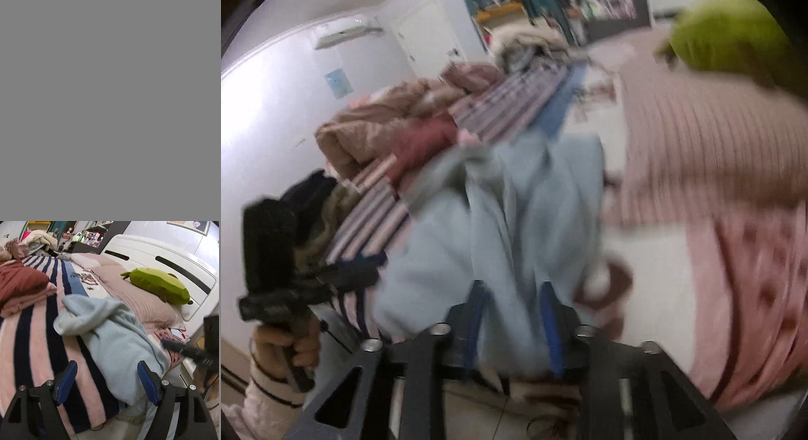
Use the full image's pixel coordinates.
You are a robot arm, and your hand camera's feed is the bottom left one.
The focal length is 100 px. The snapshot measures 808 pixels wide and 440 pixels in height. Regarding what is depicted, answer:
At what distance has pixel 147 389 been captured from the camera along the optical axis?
0.272 ft

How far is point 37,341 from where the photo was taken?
6.01 inches

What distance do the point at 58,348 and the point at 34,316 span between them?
105 mm

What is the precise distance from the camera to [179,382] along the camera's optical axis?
0.35m

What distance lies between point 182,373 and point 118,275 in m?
0.66

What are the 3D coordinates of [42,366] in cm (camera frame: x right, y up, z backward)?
(-10.3, -5.4, -12.8)

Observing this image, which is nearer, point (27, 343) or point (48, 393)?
point (48, 393)

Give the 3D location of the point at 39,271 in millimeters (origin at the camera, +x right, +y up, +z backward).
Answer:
(-176, 152, -187)

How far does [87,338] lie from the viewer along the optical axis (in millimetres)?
186

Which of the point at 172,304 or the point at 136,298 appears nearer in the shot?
the point at 136,298

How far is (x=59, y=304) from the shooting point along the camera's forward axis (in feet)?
0.86

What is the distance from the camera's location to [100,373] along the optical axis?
0.554 feet

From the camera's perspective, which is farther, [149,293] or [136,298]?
[149,293]

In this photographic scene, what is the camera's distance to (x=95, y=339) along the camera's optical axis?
0.18m

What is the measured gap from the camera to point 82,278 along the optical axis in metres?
0.53

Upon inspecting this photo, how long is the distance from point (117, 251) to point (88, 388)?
136.9cm

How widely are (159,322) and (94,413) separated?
0.40 m
